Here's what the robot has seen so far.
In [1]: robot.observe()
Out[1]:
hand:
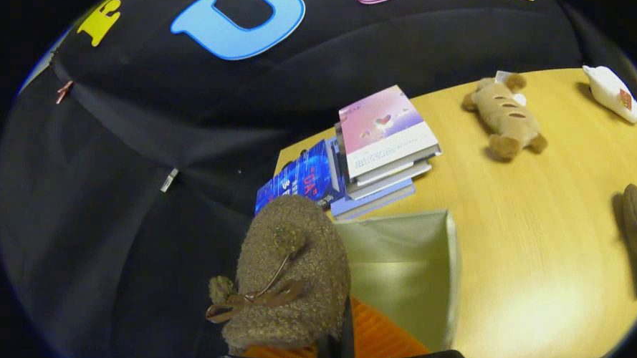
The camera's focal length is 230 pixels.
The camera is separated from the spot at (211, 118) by 736 millimetres.
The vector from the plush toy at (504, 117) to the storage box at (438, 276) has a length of 333 millimetres.
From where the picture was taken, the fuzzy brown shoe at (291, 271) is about 119 millimetres away.
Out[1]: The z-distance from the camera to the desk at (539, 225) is 229 millimetres.
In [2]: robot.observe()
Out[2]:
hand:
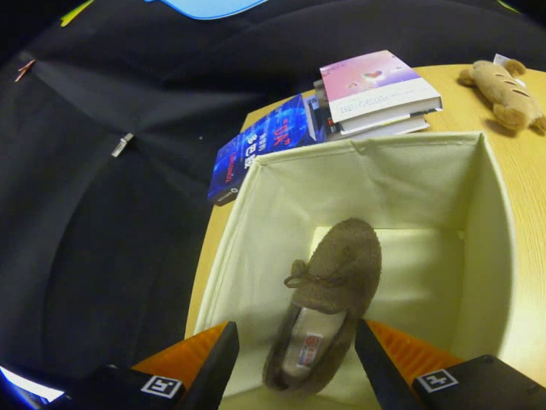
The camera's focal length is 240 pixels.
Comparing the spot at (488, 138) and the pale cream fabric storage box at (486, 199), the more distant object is the spot at (488, 138).
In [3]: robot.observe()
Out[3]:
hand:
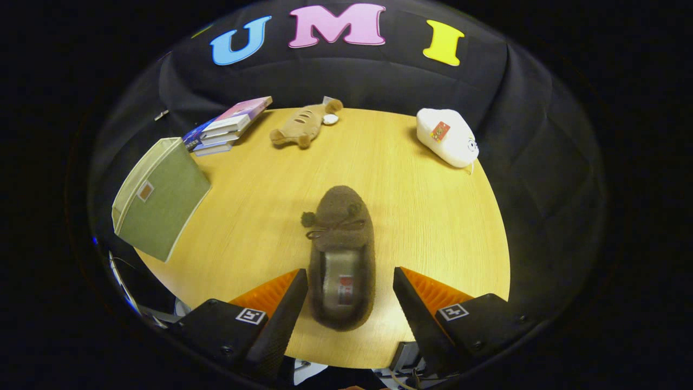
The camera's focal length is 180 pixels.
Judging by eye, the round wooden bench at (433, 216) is 293 millimetres from the camera.
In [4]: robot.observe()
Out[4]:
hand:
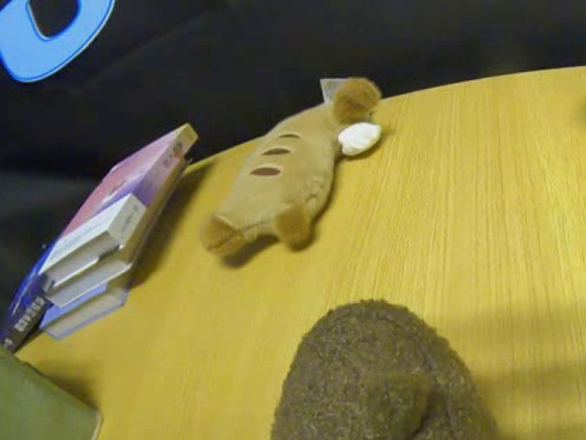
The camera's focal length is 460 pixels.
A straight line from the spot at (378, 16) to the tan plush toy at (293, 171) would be 345 millimetres long.
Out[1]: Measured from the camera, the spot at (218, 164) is 883 millimetres away.
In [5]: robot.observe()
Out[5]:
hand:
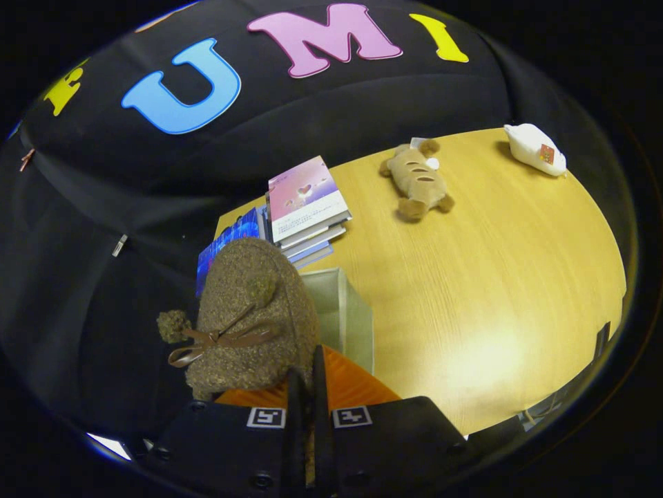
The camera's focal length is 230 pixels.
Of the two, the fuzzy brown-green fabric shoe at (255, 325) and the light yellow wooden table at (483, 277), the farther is the light yellow wooden table.
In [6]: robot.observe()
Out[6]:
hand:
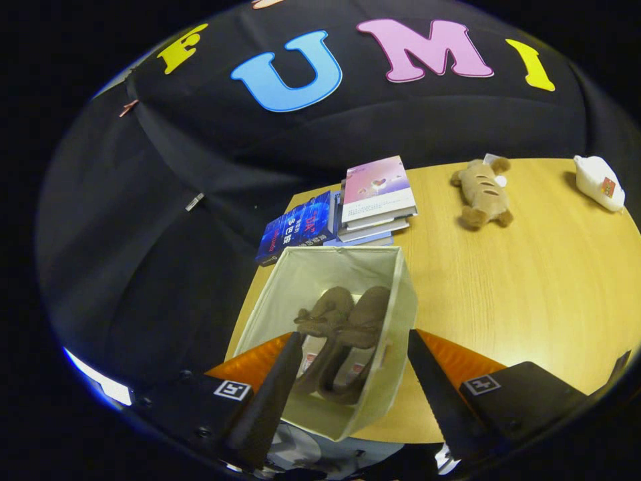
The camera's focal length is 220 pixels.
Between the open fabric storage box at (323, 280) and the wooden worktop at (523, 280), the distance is 378 millimetres.
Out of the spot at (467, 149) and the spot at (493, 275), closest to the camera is the spot at (493, 275).
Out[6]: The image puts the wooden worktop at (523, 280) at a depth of 256 millimetres.
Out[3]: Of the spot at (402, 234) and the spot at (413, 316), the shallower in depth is the spot at (413, 316).
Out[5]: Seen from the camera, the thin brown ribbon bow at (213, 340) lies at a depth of 105 millimetres.
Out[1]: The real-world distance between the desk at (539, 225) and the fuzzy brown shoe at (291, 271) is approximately 364 millimetres.
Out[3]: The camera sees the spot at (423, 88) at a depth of 522 millimetres.
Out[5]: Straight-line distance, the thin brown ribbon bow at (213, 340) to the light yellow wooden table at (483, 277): 402 millimetres.
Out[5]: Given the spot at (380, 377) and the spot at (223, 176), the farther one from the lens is the spot at (223, 176).
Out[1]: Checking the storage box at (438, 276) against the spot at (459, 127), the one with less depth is the storage box at (438, 276).
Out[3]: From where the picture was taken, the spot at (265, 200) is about 329 millimetres away.
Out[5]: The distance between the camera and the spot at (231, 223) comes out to 731 millimetres.
